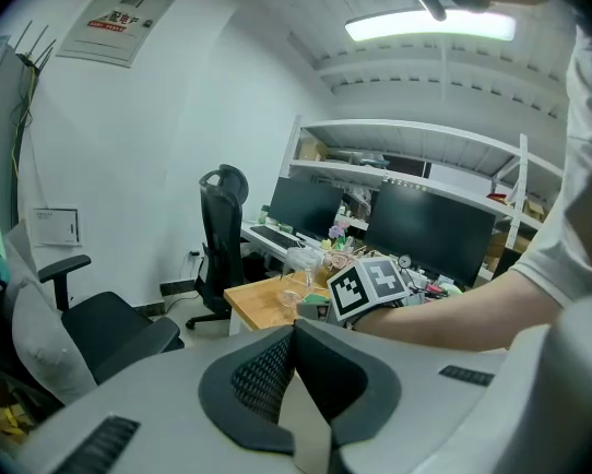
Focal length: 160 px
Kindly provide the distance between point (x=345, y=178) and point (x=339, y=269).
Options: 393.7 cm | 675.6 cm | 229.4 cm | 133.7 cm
133.7 cm
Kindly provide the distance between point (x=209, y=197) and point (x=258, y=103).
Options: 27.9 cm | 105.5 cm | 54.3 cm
105.5 cm
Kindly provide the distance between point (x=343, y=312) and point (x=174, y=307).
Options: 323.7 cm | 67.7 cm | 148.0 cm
148.0 cm
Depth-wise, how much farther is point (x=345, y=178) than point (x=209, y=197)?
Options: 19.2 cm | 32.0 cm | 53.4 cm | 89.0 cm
89.0 cm
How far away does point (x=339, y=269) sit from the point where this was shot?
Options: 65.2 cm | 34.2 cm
65.2 cm
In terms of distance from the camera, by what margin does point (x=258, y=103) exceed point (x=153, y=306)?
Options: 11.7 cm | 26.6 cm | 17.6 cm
26.6 cm
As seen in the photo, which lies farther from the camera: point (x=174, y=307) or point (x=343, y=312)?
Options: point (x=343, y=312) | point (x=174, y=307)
point (x=174, y=307)
